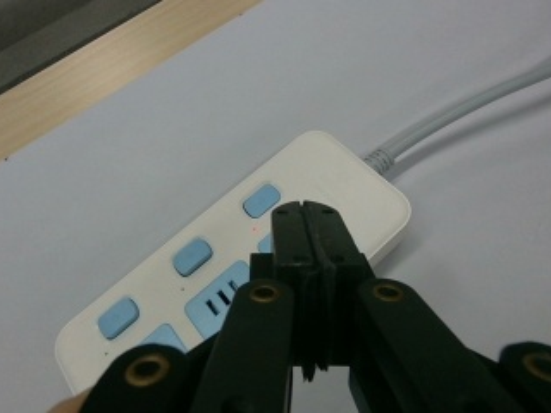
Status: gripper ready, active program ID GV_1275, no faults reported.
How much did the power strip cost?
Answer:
Can't tell from the photo.
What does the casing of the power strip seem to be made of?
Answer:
Hard plastic.
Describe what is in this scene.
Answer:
A white power strip with blue switches and sockets lies on a pale surface, with its cord leading off to the right. A black gripper reaches in from the bottom, in front of part of the strip. A light wood-coloured edge crosses the top left corner.
How much more distant from the viewpoint is the surface at (367, 55) than the surface at (35, 382)?
Answer:
Approximately 6.8 cm.
Tell me which of the surface at (328, 300) and the blue button @ (262, 198) is more distant from the lens.
Answer:
The farther one is the blue button @ (262, 198).
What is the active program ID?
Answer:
The active program ID is GV_1275.
So how far away from us is the surface at (309, 345) in this picture?
Answer:
Estimated at 8.2 cm.
In this picture, how far from the camera is the white power strip @ (338, 178)?
Answer:
18.4 cm, roughly.
